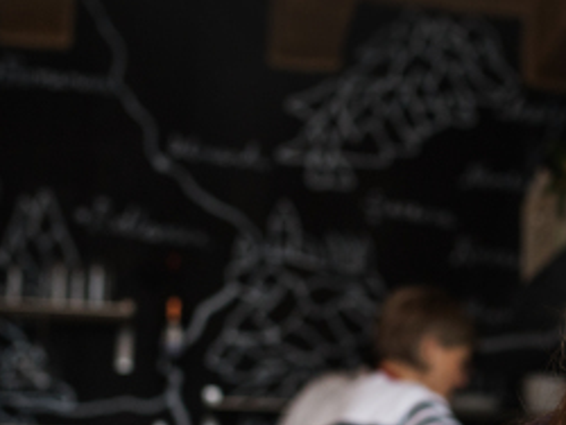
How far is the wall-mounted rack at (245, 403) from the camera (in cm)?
367.2
